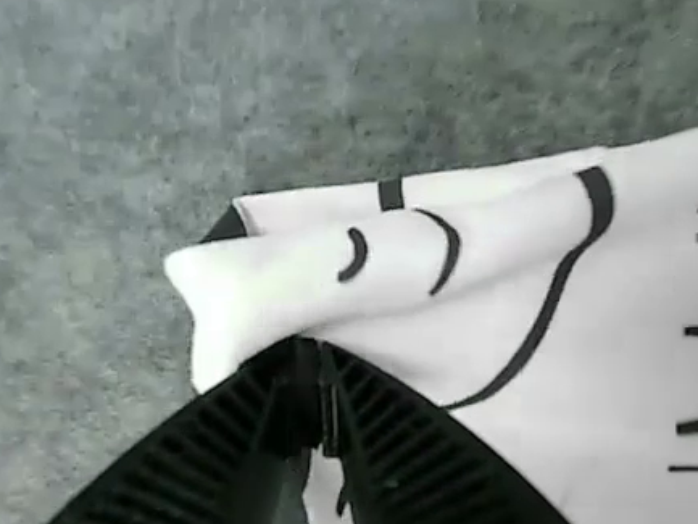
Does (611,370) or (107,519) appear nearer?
(107,519)

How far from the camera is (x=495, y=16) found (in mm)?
127

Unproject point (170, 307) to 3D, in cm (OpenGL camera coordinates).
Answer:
(-3.6, -0.9, -14.6)

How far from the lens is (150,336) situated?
0.488 ft

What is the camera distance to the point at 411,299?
129 mm

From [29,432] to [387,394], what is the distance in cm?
8.6

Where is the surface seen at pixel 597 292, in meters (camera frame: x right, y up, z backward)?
(0.045, -0.006, -0.133)

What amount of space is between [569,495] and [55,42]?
0.128 meters

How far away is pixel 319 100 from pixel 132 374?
68mm

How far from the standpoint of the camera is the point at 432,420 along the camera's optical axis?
0.107 metres

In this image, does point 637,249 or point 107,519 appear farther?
point 637,249

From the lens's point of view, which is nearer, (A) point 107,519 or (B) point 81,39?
(A) point 107,519

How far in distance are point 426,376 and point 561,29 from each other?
67 mm

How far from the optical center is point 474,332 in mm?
135

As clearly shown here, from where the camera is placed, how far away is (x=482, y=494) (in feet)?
0.302

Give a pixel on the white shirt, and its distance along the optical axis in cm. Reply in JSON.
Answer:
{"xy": [624, 345], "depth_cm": 13.6}

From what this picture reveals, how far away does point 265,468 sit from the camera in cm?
10.9

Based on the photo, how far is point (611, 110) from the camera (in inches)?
5.21
